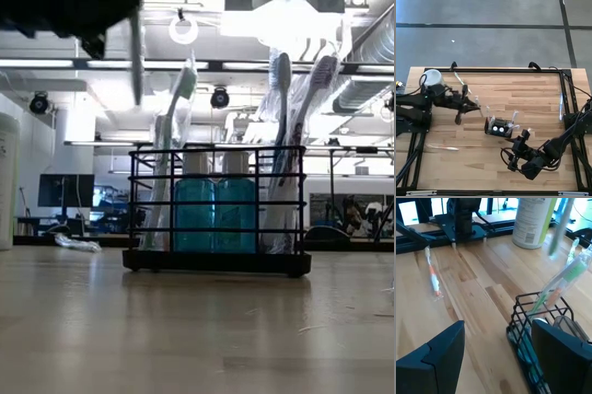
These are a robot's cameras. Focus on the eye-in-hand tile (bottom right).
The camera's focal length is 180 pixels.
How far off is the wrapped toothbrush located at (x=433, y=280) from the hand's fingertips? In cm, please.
35.5 cm
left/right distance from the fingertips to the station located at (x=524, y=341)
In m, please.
0.051 m to the right
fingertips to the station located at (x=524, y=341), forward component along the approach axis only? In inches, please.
5.1 in
